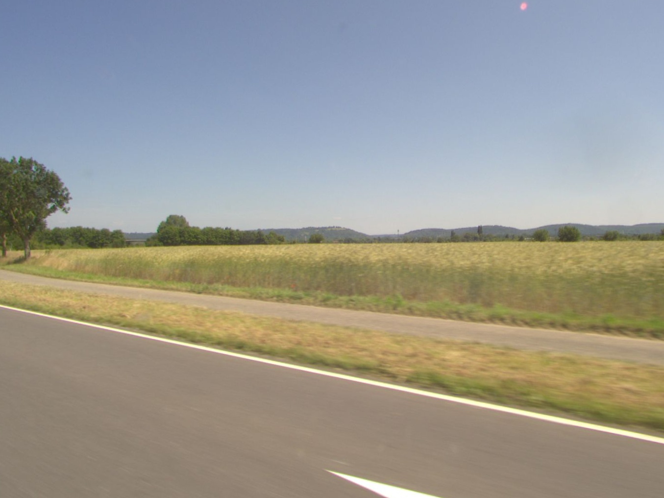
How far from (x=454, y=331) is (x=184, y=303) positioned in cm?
775

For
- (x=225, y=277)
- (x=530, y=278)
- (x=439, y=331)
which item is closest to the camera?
(x=439, y=331)

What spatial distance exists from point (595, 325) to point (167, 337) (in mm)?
8071

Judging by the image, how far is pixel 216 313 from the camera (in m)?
11.4

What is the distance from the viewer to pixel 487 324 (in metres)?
10.2

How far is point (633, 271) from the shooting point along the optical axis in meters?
11.2

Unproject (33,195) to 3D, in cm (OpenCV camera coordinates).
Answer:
(-2641, -456, 4616)

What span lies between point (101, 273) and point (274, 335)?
69.2 ft

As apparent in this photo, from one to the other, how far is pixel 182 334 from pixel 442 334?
4.78 meters

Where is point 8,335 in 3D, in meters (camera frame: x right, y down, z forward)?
(-5.70, 1.47, 9.26)

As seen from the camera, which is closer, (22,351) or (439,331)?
(22,351)

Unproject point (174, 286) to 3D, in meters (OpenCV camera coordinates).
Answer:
(-6.16, 1.40, 19.85)

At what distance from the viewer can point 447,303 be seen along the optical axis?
459 inches

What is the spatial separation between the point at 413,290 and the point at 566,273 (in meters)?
4.29

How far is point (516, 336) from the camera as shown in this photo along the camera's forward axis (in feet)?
28.7

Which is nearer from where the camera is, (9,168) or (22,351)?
(22,351)

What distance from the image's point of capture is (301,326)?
31.1ft

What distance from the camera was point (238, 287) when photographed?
1768 cm

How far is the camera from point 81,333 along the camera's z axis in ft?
30.4

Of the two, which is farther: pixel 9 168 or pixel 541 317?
pixel 9 168

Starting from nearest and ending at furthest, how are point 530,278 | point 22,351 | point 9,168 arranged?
point 22,351
point 530,278
point 9,168

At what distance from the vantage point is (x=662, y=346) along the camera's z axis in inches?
302

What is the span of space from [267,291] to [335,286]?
89.6 inches
